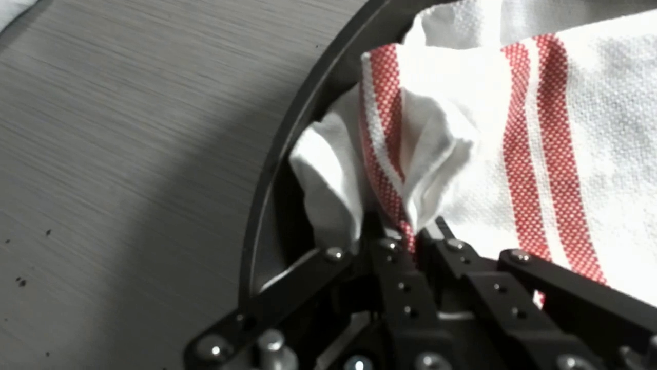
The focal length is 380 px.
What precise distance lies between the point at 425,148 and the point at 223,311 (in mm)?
150

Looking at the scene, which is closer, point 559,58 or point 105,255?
point 559,58

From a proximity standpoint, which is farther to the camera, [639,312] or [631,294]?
[631,294]

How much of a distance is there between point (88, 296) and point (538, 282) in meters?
0.257

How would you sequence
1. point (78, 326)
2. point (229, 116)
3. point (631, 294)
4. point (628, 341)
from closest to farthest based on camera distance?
1. point (628, 341)
2. point (631, 294)
3. point (229, 116)
4. point (78, 326)

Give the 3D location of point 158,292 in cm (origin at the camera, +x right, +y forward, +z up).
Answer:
(-10.3, 22.8, -6.4)

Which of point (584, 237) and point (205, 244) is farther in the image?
point (205, 244)

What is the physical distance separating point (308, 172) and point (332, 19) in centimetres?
9.8

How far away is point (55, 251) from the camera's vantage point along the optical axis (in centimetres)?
25.1

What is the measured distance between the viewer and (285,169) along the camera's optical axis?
16.0cm

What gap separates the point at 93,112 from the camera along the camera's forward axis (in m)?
0.245

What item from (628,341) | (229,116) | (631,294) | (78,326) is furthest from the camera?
(78,326)

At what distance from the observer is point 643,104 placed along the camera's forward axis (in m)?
0.151

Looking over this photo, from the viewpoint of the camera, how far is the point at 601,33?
0.154 meters

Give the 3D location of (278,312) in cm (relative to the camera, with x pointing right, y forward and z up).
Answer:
(-1.2, 9.3, -3.1)

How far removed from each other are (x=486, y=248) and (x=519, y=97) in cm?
6.7

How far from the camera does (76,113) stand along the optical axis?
24.9 centimetres

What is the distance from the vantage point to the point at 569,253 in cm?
16.1

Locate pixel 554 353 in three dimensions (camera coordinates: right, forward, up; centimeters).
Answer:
(4.5, 7.5, -3.3)

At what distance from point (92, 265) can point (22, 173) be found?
8.7cm

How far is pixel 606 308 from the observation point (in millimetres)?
99

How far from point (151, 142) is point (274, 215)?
0.118m

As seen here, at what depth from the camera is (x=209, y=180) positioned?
8.67 inches
